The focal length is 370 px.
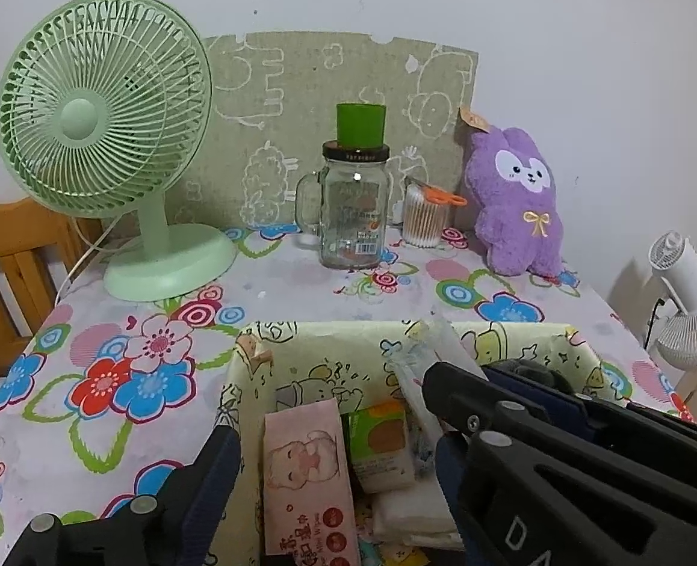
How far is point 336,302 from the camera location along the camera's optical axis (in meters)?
0.377

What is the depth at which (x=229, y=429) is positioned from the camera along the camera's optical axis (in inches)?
4.01

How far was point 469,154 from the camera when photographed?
20.05 inches

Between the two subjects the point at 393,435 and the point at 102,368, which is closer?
the point at 393,435

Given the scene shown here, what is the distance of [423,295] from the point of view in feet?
1.291

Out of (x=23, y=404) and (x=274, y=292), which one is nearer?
(x=23, y=404)

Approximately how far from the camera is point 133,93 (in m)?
0.226

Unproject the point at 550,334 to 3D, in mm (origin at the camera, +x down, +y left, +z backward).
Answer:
(26, -119, -194)

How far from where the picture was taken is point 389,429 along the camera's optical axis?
16.8 cm

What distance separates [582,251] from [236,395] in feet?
2.344

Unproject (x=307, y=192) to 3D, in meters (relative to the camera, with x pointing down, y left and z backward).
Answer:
(-0.123, 0.053, -0.488)

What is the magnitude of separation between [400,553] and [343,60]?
516mm

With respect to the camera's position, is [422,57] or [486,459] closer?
[486,459]

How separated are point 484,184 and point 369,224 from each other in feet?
0.580

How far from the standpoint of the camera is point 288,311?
0.359 meters

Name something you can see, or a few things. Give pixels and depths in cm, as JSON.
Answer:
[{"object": "yellow cartoon-print storage box", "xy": [236, 392], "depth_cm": 14.3}]

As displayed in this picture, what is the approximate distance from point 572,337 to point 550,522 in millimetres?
183

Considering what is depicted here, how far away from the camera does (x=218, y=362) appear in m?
0.292
